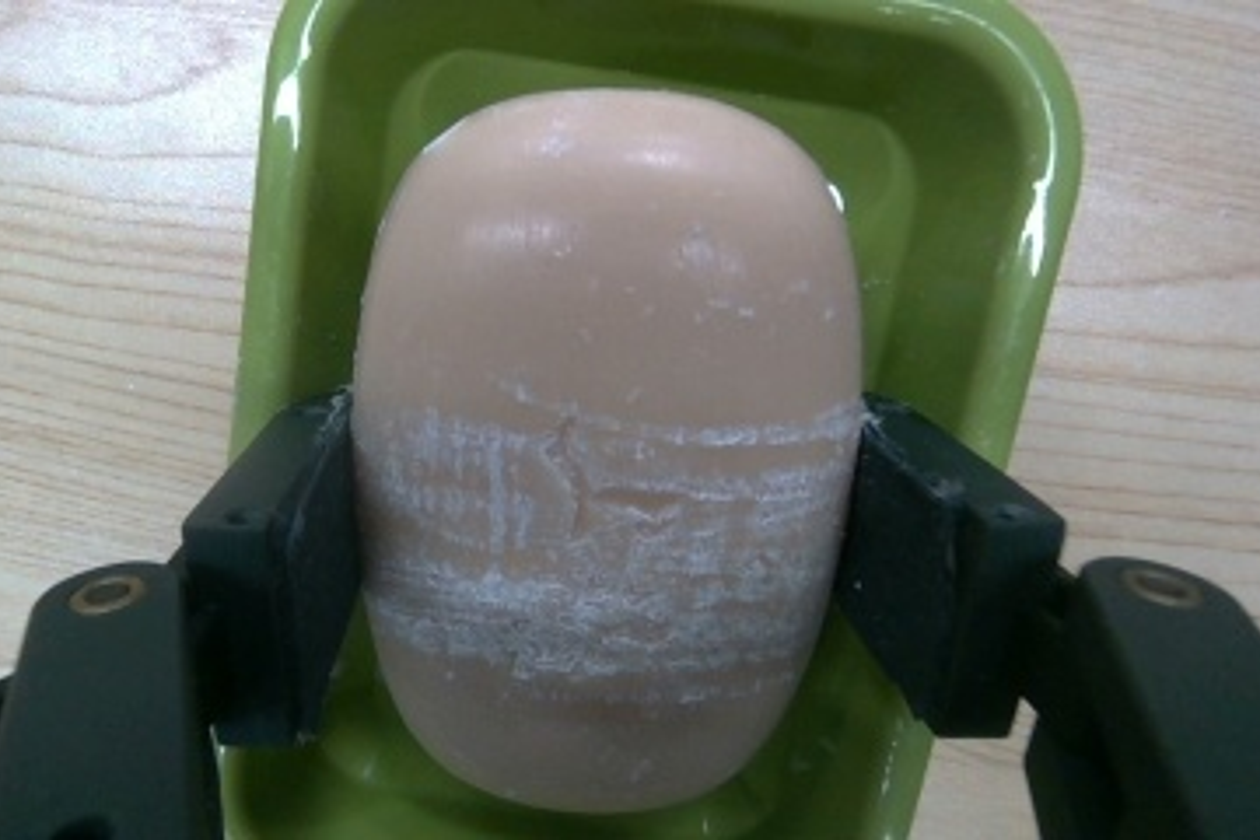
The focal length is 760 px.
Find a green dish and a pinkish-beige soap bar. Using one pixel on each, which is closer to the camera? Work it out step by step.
Green dish: pixel (915, 89), depth ~ 10.2 cm
Pinkish-beige soap bar: pixel (610, 355), depth ~ 7.2 cm
Depths: 7.2 < 10.2
Closer to the camera: pinkish-beige soap bar
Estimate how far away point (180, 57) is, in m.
0.120
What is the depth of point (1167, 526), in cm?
12.4
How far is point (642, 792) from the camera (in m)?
0.083
